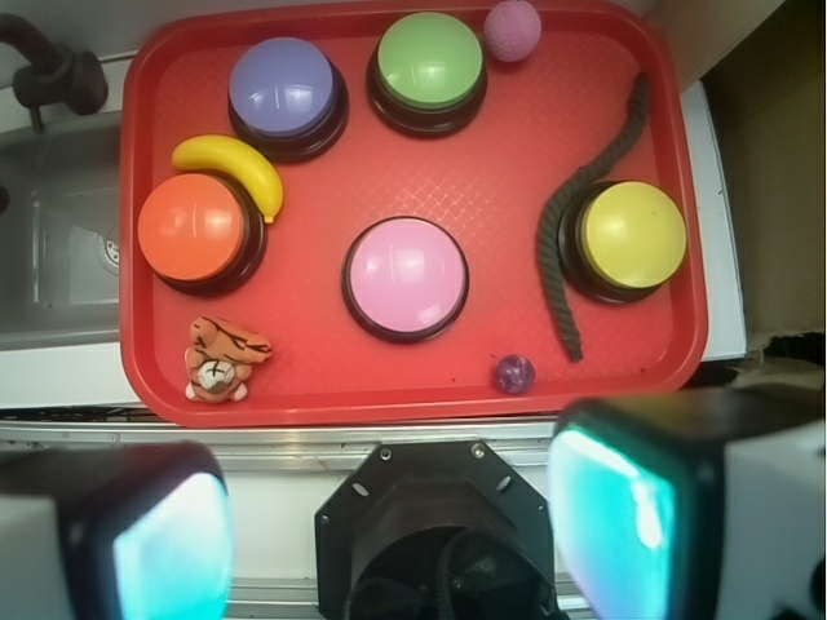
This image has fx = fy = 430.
gripper aperture needed for the lavender button near (282, 78)?
Approximately 7.1 cm.
Width of the pink button near (406, 270) please.
That'd be about 7.9 cm.
What distance is the lavender button near (282, 78) from the camera at?
Maybe 28.1 cm.
